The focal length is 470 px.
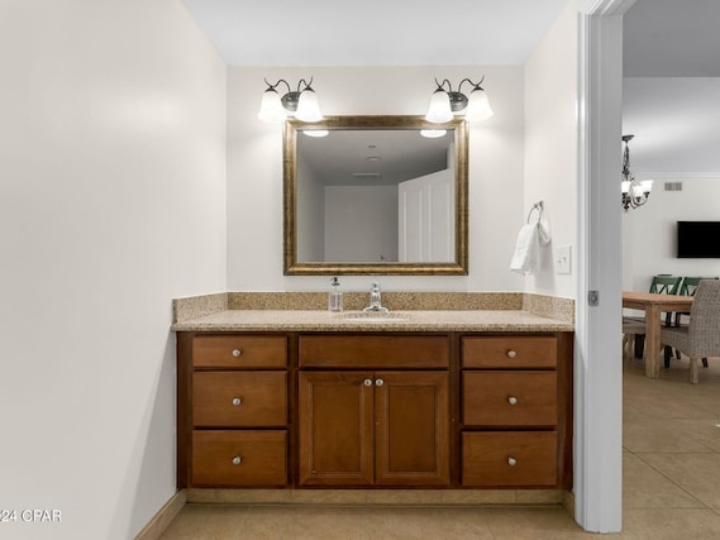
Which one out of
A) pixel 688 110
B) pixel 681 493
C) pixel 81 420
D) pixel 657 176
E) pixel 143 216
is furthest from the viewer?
pixel 657 176

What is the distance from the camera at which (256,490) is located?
2044 mm

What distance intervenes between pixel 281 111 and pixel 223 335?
124 centimetres

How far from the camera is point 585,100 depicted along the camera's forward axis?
1.80 meters

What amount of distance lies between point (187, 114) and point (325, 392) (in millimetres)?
1373

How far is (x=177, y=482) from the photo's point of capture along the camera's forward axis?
2.01 metres

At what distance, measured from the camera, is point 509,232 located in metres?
2.54

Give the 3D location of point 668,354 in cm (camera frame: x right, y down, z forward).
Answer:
(313, 86, 462)

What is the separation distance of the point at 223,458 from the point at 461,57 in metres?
2.27

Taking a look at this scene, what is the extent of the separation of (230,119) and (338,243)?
2.95ft

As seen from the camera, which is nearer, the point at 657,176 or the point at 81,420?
the point at 81,420

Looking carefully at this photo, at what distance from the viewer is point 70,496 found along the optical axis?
1.32m

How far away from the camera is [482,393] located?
6.41 feet

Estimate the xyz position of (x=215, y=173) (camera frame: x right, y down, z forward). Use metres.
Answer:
(-0.75, -0.50, 2.45)

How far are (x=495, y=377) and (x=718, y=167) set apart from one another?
6302 mm

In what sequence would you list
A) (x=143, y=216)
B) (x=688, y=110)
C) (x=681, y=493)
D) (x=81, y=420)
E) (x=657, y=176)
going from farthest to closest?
(x=657, y=176)
(x=688, y=110)
(x=681, y=493)
(x=143, y=216)
(x=81, y=420)

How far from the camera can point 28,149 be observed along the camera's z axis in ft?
3.81

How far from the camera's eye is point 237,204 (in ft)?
8.52

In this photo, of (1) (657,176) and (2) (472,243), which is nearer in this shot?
(2) (472,243)

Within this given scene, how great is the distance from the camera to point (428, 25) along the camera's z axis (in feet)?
7.06

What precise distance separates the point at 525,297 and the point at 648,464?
1.09 m

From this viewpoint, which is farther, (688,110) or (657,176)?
(657,176)

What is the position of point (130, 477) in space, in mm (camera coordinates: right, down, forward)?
(-791, 719, 1641)
